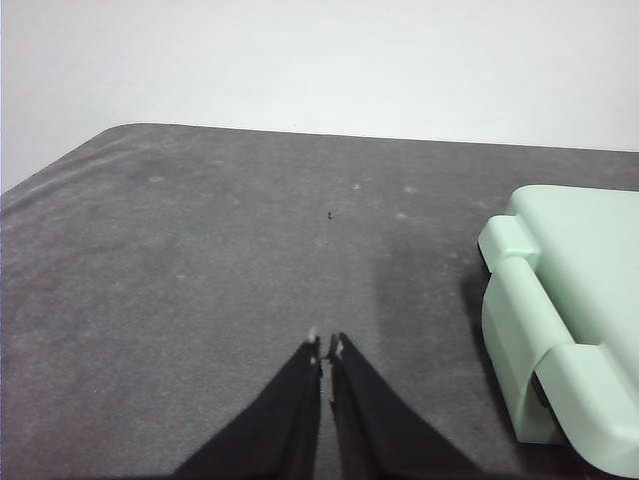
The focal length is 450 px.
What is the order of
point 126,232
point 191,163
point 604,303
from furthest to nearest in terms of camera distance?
point 191,163 → point 126,232 → point 604,303

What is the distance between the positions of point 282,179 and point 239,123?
0.621ft

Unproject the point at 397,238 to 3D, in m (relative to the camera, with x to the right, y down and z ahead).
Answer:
(0.068, -0.002, 0.433)

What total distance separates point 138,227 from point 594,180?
54.4cm

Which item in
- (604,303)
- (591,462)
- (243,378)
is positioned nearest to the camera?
(591,462)

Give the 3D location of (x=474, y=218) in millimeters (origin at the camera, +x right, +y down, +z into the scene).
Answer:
(154, -23, 474)

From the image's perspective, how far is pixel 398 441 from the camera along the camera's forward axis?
0.073m

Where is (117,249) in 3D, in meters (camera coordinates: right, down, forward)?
(-0.182, 0.008, 0.396)

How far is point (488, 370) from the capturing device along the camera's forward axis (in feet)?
0.952

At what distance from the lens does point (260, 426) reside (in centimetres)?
7.8

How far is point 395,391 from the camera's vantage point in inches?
10.78

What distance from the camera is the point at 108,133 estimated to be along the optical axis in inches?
26.76

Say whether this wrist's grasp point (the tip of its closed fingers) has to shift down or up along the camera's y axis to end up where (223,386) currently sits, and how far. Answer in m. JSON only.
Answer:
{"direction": "down", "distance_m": 0.058}

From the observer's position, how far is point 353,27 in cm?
61.7

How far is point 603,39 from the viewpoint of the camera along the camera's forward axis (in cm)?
62.0

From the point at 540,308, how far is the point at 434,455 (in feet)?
0.605

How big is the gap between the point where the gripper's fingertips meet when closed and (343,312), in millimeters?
213

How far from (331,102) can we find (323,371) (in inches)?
18.89

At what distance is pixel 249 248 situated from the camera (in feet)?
1.335

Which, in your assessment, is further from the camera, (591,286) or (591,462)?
(591,286)

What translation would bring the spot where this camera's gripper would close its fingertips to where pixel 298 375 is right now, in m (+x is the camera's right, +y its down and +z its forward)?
(-0.007, -0.001, -0.028)

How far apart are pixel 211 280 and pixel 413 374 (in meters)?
0.174

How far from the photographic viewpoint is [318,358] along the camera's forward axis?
11.0 centimetres

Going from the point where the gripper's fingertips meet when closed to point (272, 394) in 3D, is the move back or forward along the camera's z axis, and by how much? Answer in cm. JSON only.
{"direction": "back", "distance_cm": 3.5}

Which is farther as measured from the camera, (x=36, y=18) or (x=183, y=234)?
(x=36, y=18)

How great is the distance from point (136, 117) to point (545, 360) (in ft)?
2.153

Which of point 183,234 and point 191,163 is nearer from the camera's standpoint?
point 183,234
